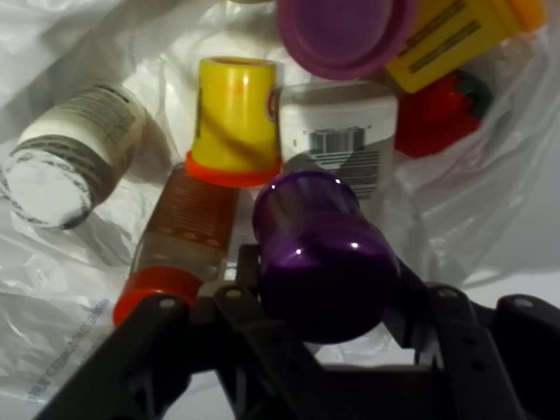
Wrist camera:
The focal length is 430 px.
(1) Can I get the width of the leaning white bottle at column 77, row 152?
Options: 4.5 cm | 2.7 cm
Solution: 4.5 cm
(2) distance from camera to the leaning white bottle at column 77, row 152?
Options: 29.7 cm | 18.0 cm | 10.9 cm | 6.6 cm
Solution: 18.0 cm
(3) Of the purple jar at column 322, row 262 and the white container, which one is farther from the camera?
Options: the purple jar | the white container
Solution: the white container
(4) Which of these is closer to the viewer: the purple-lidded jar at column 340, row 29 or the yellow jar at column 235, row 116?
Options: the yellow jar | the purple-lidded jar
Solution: the purple-lidded jar
